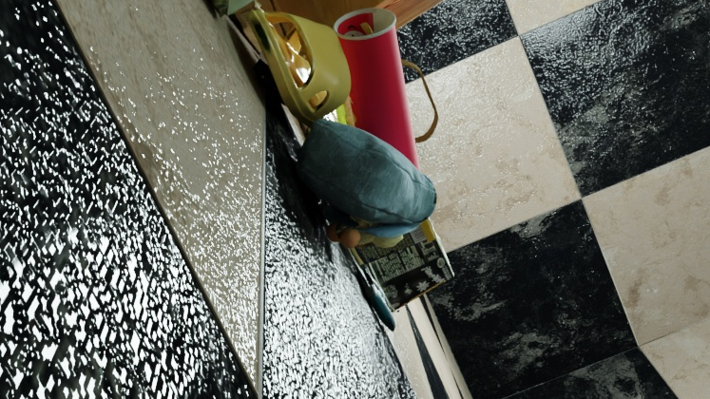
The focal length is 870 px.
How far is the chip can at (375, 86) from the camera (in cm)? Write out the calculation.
Opposite edges: (385, 9), (411, 162)
Physical size across the view ≈ 18.1 cm
Apparent size = sqrt((411 - 385)^2 + (162 - 9)^2) = 155 px
Distance from the camera = focal length * physical size / apparent size = 870 * 18.1 / 155 = 101.6 cm
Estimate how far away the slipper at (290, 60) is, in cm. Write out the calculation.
Opposite edges: (249, 10), (309, 126)
Physical size across the view ≈ 14.3 cm
Apparent size = sqrt((309 - 249)^2 + (126 - 10)^2) = 131 px
Distance from the camera = focal length * physical size / apparent size = 870 * 14.3 / 131 = 95.0 cm
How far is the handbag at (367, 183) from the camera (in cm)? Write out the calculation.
Opposite edges: (310, 127), (418, 226)
Physical size across the view ≈ 15.6 cm
Apparent size = sqrt((418 - 310)^2 + (226 - 127)^2) = 147 px
Distance from the camera = focal length * physical size / apparent size = 870 * 15.6 / 147 = 92.3 cm
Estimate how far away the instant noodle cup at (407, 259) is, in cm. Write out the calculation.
Opposite edges: (366, 269), (438, 235)
Physical size across the view ≈ 12.1 cm
Apparent size = sqrt((438 - 366)^2 + (269 - 235)^2) = 80 px
Distance from the camera = focal length * physical size / apparent size = 870 * 12.1 / 80 = 131.6 cm
